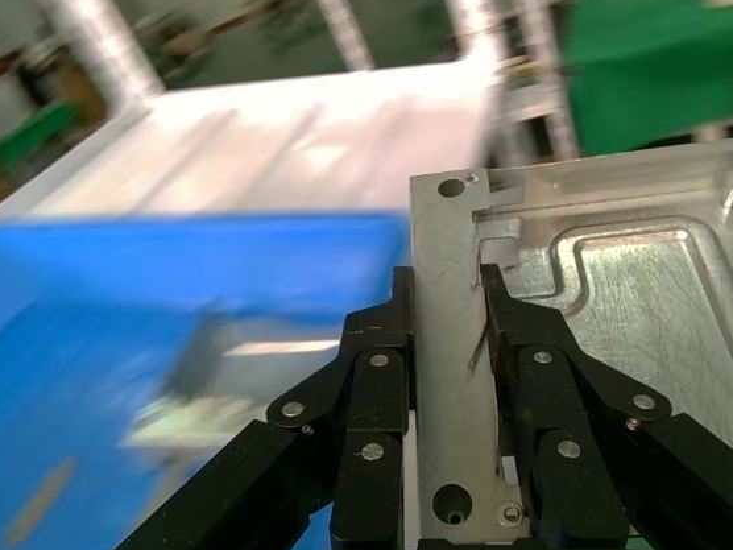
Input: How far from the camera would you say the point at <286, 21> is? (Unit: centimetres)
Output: About 559.8 cm from the camera.
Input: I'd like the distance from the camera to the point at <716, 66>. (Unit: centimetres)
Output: Roughly 119.7 cm.
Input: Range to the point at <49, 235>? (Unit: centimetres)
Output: Somewhere near 42.8 cm.
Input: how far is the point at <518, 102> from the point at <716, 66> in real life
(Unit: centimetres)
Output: About 46.7 cm.
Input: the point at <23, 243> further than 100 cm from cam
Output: no
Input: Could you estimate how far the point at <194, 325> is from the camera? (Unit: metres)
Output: Approximately 0.407 m.
